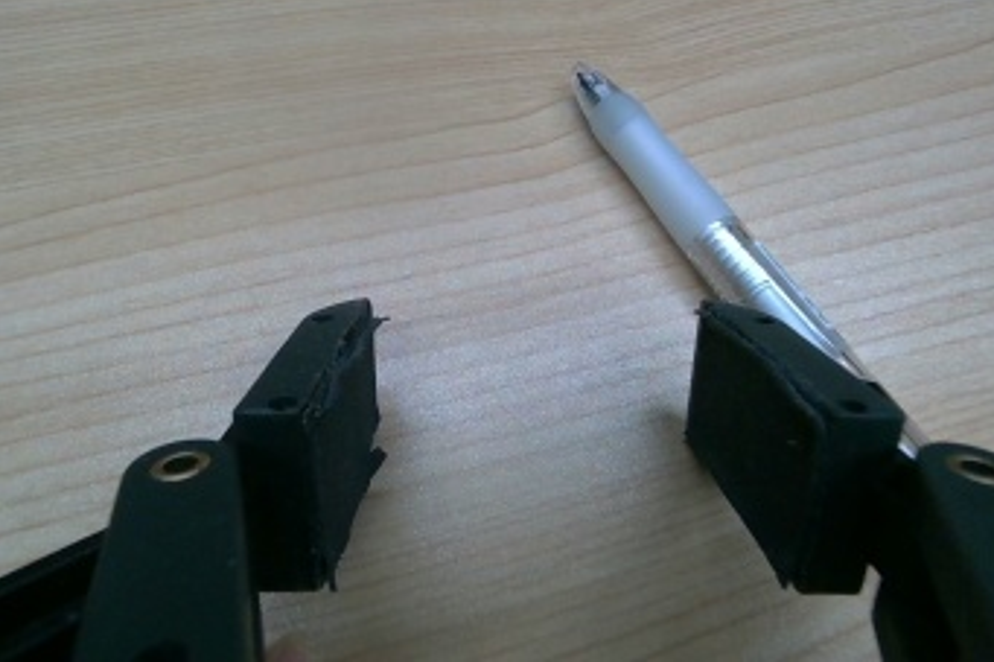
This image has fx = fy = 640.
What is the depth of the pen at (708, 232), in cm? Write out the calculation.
Physical size ≈ 1.2 cm
Edge pixels: (687, 252), (733, 212)
Size in the image = √((733 − 687)² + (252 − 212)²) = 61 px
Depth = focal length × physical size ÷ size in the image = 640 × 1.2 ÷ 61 = 12.6 cm
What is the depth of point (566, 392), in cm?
11.2
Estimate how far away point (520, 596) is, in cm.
9.5
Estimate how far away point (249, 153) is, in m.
0.14
